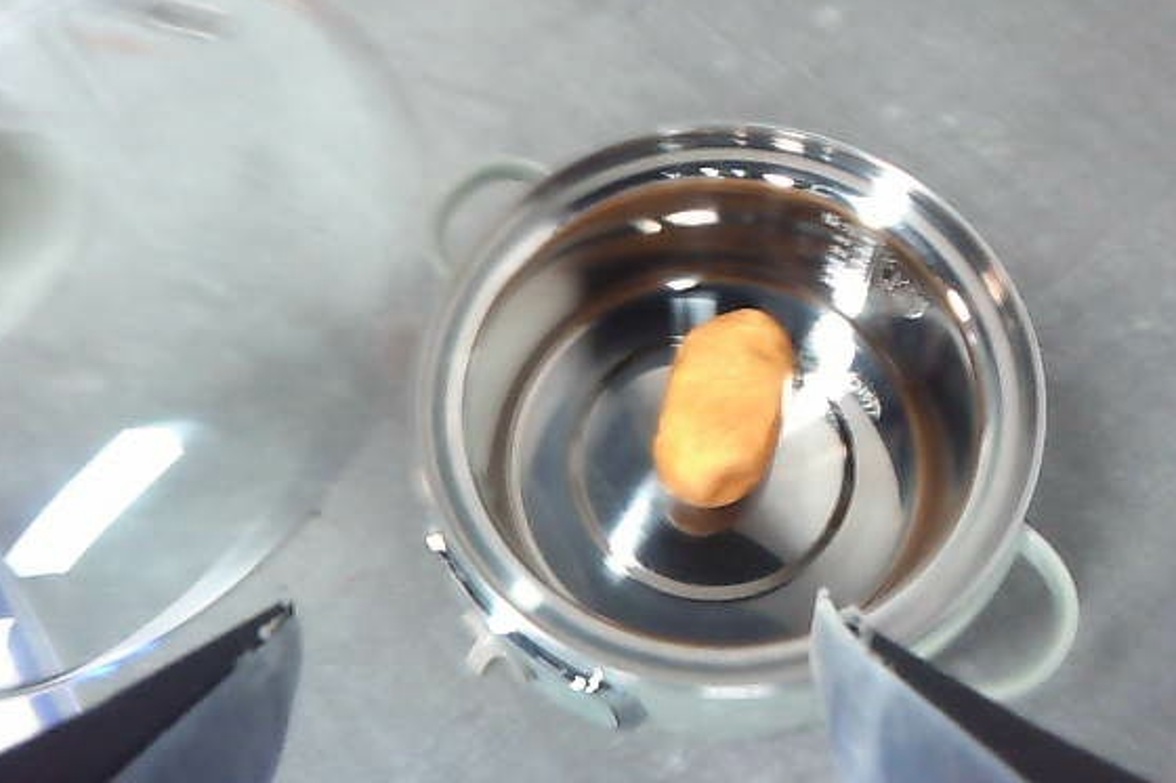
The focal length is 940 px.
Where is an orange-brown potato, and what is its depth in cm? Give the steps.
Position in the image: (723, 408)
Opposite edges: (699, 509), (746, 309)
Span in pixels = √((746 − 699)² + (509 − 309)²) = 205 px
True span ≈ 9.0 cm
Distance from the camera = focal length × true span ÷ span in pixels = 940 × 9.0 ÷ 205 = 41.3 cm
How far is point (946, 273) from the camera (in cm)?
36.4
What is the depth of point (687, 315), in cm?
45.6
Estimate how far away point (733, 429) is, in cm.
38.8
